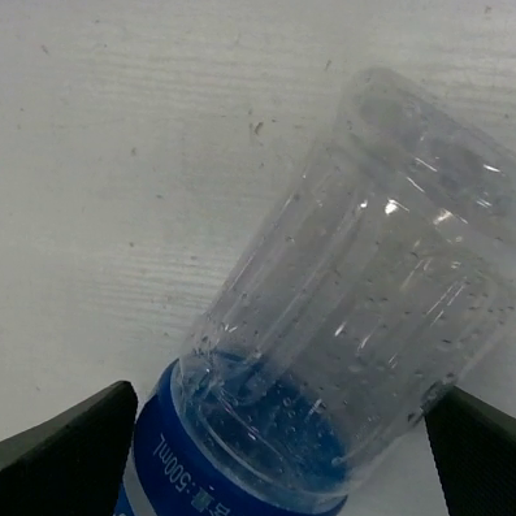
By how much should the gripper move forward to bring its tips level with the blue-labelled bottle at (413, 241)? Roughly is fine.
4 cm.
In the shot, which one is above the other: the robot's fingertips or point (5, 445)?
The robot's fingertips.
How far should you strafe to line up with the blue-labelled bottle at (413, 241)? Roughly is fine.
Right by 4 cm.
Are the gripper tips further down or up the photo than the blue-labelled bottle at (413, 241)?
Down.
